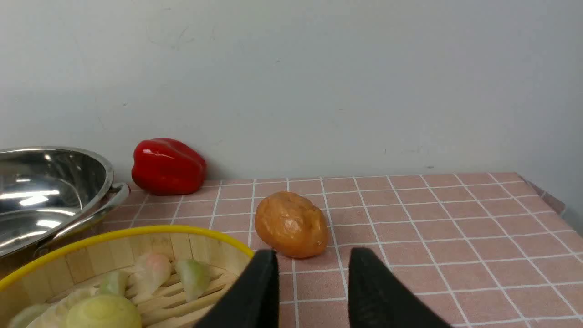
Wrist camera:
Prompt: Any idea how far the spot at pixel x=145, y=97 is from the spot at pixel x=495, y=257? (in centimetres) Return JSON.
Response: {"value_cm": 46.8}

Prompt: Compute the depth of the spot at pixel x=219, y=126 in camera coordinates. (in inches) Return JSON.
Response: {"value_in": 22.7}

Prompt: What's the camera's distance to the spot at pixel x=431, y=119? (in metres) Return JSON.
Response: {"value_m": 0.573}

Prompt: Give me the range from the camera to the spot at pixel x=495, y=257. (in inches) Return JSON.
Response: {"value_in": 16.4}

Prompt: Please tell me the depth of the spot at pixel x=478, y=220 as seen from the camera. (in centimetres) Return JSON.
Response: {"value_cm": 47.7}

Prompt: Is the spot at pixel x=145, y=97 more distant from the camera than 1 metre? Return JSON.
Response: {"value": false}

